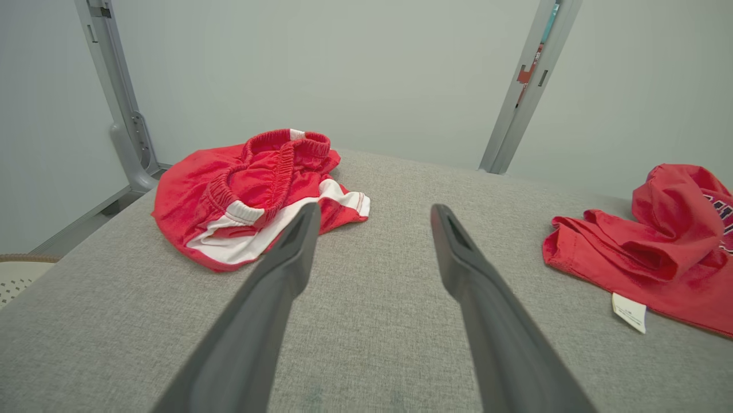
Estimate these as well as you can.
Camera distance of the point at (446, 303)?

215 mm from the camera.

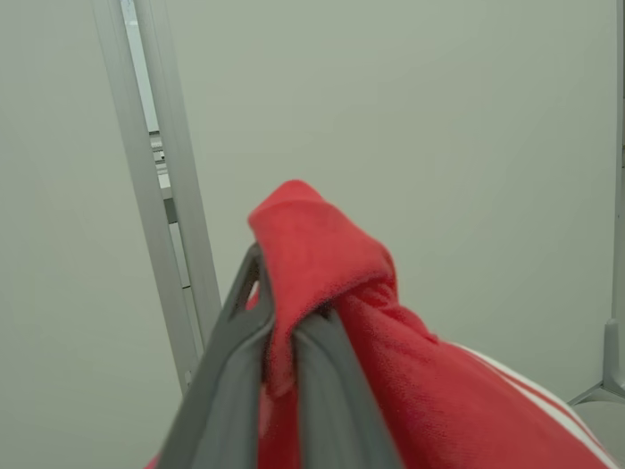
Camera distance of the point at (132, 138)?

515 mm from the camera.

